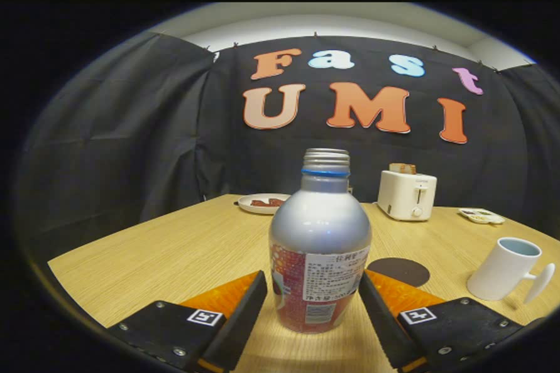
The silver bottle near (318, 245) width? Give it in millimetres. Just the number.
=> 64
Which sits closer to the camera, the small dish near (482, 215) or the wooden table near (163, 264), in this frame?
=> wooden table
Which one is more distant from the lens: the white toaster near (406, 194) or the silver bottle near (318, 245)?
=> white toaster
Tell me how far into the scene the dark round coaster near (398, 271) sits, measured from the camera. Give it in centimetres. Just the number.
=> 28.1
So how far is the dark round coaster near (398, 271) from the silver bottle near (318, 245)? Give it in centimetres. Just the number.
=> 23.8
